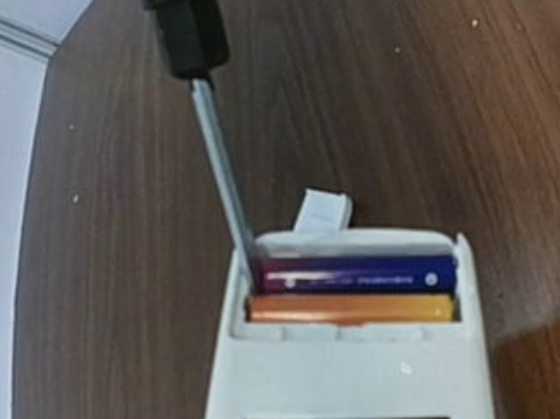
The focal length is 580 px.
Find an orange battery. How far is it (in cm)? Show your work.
Pixel: (347, 309)
Edges: (251, 308), (452, 311)
Span in the image = √((452 - 251)² + (311 - 308)²) = 201 px
Physical span ≈ 4.2 cm
Distance from the camera = focal length × physical span / span in the image = 580 × 4.2 / 201 = 12.1 cm
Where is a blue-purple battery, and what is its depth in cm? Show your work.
Pixel: (416, 273)
Edges: (261, 273), (456, 273)
Span in the image = 456 - 261 = 195 px
Physical span ≈ 4.3 cm
Distance from the camera = focal length × physical span / span in the image = 580 × 4.3 / 195 = 12.8 cm
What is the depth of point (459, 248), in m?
0.128
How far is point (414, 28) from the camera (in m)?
0.257
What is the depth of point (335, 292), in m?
0.126
